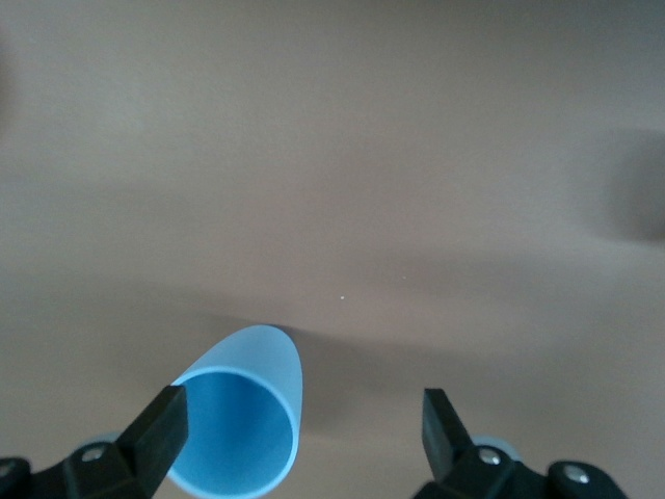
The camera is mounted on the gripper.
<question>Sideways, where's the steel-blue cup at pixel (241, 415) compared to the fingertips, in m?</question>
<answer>left: 0.054 metres</answer>
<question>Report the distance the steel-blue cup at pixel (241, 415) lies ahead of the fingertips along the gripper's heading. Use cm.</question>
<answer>11.2 centimetres</answer>
